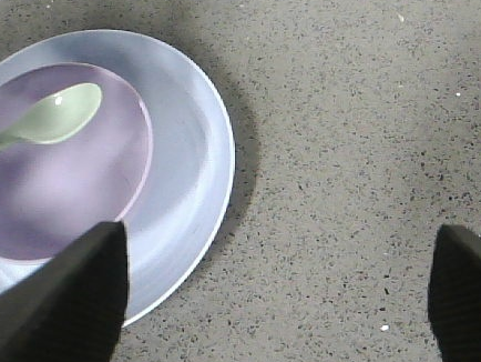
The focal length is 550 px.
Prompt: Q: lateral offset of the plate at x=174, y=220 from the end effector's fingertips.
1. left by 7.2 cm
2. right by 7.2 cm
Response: 1

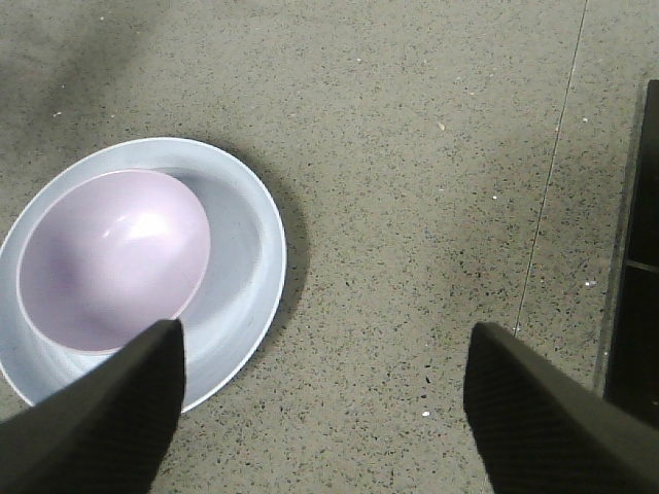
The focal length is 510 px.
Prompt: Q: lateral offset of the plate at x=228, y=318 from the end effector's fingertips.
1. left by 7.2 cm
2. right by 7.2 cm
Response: 1

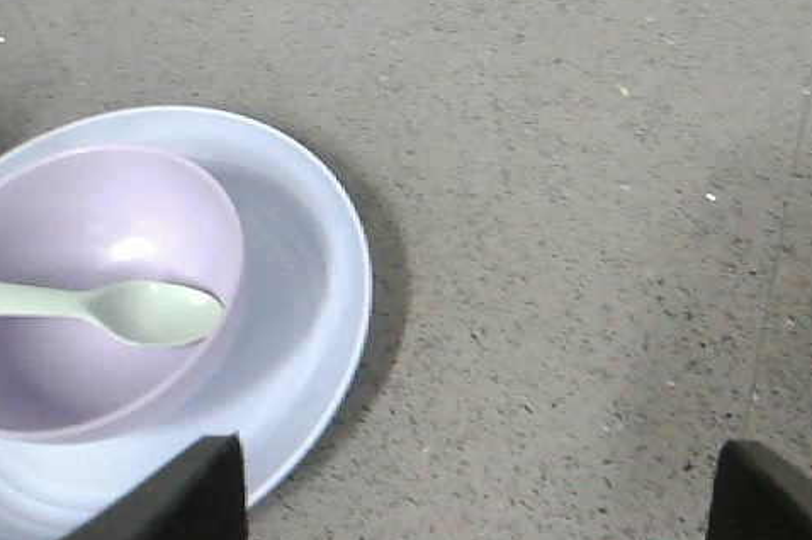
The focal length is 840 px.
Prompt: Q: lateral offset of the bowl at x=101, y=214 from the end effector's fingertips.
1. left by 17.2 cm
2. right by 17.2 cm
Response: 1

